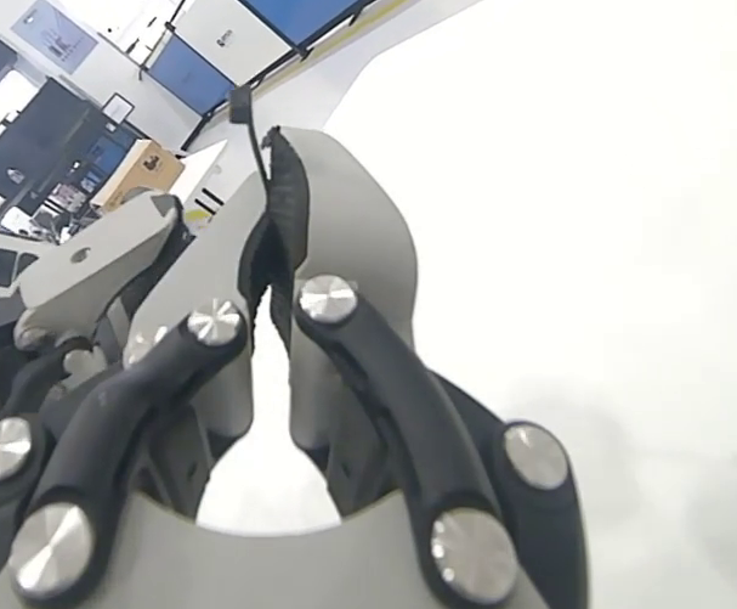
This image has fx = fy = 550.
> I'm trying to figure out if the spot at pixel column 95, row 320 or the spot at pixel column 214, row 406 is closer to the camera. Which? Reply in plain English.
The spot at pixel column 214, row 406 is closer.
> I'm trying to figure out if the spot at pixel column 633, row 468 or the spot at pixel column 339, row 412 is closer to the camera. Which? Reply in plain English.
The spot at pixel column 339, row 412 is closer.
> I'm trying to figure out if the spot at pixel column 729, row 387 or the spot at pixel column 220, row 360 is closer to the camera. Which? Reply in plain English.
The spot at pixel column 220, row 360 is closer.
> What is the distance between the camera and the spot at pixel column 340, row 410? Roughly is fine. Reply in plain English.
It's about 9 cm away.
